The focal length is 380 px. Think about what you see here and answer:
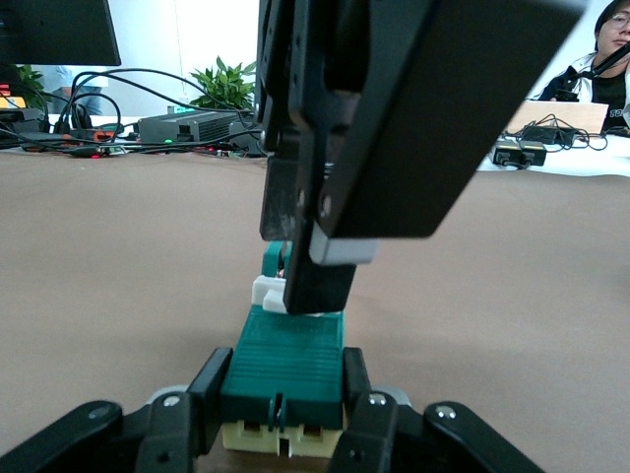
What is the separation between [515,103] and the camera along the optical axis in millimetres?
83

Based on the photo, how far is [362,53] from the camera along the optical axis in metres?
0.103

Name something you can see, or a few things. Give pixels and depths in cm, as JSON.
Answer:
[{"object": "green block", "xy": [285, 355], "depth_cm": 14.7}, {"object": "white handle", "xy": [268, 293], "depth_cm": 16.3}]

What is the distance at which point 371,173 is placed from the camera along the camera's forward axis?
0.093 m

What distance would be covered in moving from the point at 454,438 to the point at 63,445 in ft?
0.320

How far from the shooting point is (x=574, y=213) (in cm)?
41.8

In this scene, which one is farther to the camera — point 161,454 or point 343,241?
point 343,241

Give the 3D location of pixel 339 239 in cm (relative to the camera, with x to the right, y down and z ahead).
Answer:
(0.6, 0.0, 11.4)

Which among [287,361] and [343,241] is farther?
[287,361]

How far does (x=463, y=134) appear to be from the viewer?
0.088m

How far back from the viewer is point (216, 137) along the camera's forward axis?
74.2 cm

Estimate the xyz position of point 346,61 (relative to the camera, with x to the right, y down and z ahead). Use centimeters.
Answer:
(0.8, -5.0, 10.6)

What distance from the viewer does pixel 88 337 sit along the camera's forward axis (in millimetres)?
203

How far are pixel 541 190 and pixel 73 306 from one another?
21.00 inches

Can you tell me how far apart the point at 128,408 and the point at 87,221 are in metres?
0.260

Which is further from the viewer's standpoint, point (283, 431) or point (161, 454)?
point (283, 431)

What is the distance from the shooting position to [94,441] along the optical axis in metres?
0.098

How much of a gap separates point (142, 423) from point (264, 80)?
12.8 centimetres
